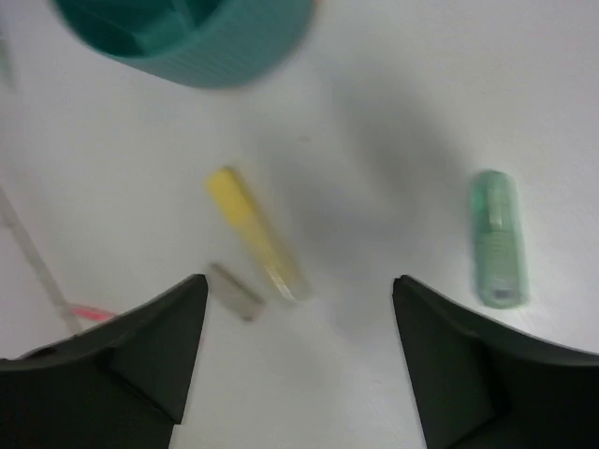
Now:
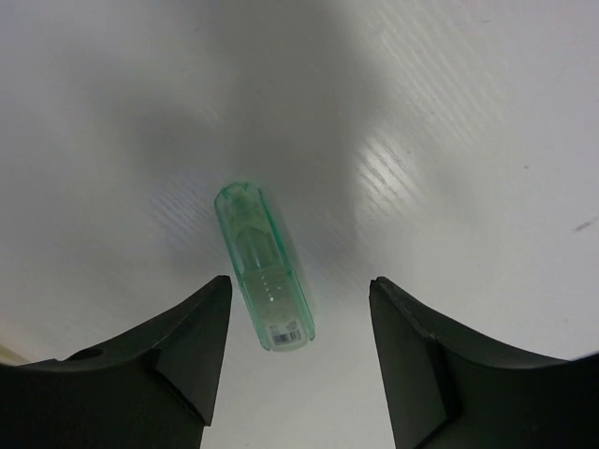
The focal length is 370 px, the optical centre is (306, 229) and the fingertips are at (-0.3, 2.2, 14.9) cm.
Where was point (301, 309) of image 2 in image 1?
[520, 271]
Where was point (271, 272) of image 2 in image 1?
[500, 236]
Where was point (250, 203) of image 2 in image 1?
[493, 184]
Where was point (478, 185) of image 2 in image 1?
out of view
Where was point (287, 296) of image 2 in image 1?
[510, 258]
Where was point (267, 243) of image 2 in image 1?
[501, 214]
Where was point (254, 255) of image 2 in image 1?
[489, 222]
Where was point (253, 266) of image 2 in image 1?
[487, 229]
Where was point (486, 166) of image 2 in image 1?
out of view
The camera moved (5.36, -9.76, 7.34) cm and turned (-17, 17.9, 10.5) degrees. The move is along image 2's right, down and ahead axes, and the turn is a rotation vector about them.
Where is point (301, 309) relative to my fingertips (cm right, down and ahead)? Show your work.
Same point in image 1: (520, 271)
Lens distortion: small
Corrected for the turn = (520, 271) rotated by (17, -17.9, -10.5) degrees = (383, 135)
Shift in y = 135 - 309 = -174 px
Pixels from centre = 135 - 229 = -94 px
Depth = (focal length × move down - pixels from centre × move ahead) / shift = (370 × (-9.76) - (-94) × 7.34) / (-174) = (-3611.2 - (-689.96)) / (-174) = -2921.24 / (-174) = 16.8 cm
Right of the camera = (x - centre x) × depth / focal length = (301 - 306) × 16.8 / 370 = -0.2 cm
Down from the camera = (y - centre y) × depth / focal length = (309 - 229) × 16.8 / 370 = 3.6 cm
From the fingertips = (right, down, depth) - fingertips = (-0.2, 3.6, 16.8) - (-0.3, 2.2, 14.9) = (0.1, 1.4, 1.9) cm
Between the fingers? no
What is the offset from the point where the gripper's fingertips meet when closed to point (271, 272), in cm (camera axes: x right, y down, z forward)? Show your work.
Same point in image 1: (500, 236)
Lens distortion: small
Corrected for the turn = (500, 236) rotated by (17, -17.9, -10.5) degrees = (364, 104)
Shift in y = 104 - 272 = -168 px
Pixels from centre = 104 - 229 = -125 px
Depth = (focal length × move down - pixels from centre × move ahead) / shift = (370 × (-9.76) - (-125) × 7.34) / (-168) = (-3611.2 - (-917.5)) / (-168) = -2693.7 / (-168) = 16.0 cm
Right of the camera = (x - centre x) × depth / focal length = (271 - 306) × 16.0 / 370 = -1.5 cm
Down from the camera = (y - centre y) × depth / focal length = (272 - 229) × 16.0 / 370 = 1.9 cm
From the fingertips = (right, down, depth) - fingertips = (-1.5, 1.9, 16.0) - (-0.3, 2.2, 14.9) = (-1.2, -0.3, 1.1) cm
Between the fingers? maybe
